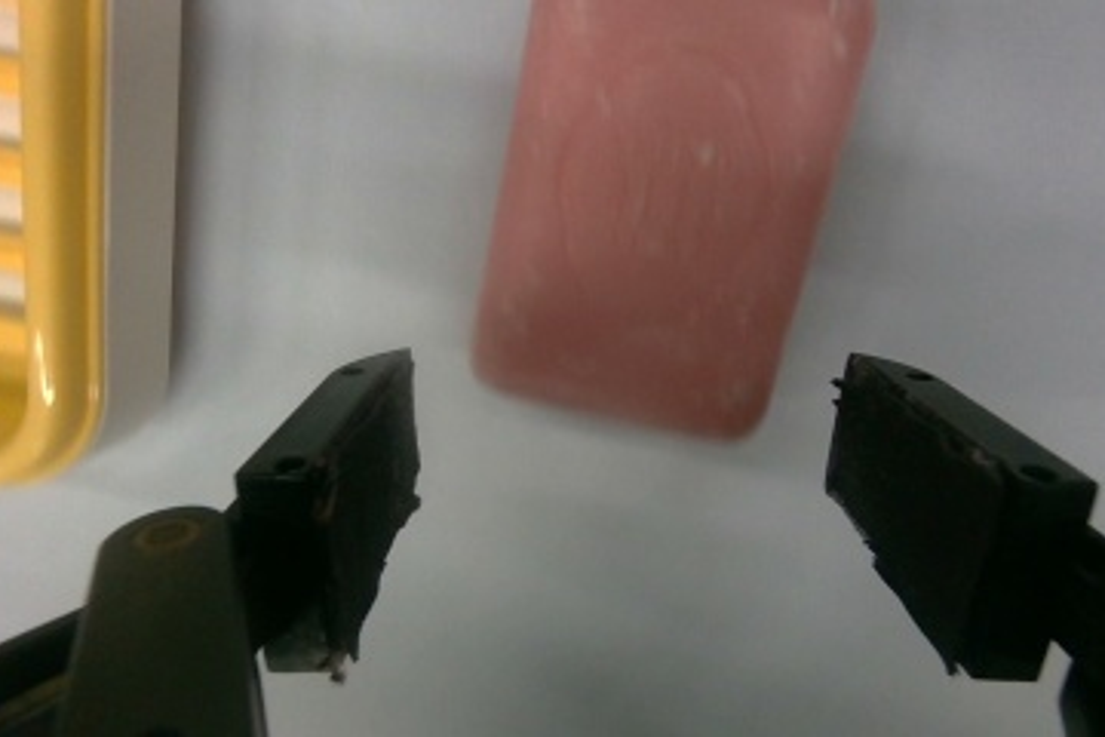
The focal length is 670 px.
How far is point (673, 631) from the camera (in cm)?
15.1
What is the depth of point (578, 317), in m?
0.109
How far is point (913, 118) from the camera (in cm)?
12.3
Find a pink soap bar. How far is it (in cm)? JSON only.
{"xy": [686, 96], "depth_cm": 10.0}
